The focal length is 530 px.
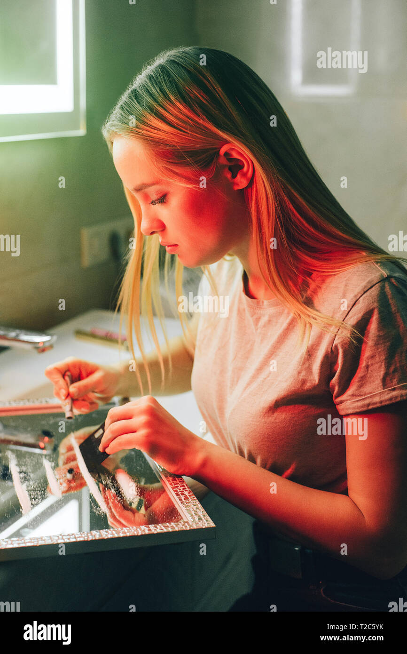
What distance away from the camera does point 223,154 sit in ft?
2.03

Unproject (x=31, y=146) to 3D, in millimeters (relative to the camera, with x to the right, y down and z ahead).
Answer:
(-321, -337, 995)

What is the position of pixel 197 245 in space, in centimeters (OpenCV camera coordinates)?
(-1, -10, 66)

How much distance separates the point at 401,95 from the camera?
3.81 feet

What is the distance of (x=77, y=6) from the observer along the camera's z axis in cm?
98

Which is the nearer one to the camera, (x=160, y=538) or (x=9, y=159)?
(x=160, y=538)

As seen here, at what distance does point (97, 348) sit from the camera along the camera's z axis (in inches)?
42.0

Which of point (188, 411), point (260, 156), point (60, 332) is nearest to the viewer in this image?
point (260, 156)

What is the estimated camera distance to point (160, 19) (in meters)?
1.07

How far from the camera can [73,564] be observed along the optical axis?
1.77ft

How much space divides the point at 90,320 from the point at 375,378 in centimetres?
79

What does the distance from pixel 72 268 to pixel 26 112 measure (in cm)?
34

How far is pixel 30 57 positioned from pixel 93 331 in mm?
521

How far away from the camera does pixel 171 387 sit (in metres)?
0.91

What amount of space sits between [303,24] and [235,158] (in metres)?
0.74

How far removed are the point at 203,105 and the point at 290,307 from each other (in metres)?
0.25

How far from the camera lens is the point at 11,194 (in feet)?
3.21

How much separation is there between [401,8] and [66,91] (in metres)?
0.71

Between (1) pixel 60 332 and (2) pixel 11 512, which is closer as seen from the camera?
(2) pixel 11 512

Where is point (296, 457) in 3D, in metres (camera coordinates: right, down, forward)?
(0.11, 0.16, 0.65)

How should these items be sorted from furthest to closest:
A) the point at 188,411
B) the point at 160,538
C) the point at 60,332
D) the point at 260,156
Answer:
the point at 60,332, the point at 188,411, the point at 260,156, the point at 160,538

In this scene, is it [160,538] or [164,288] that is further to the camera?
[164,288]

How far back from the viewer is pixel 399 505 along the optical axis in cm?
57
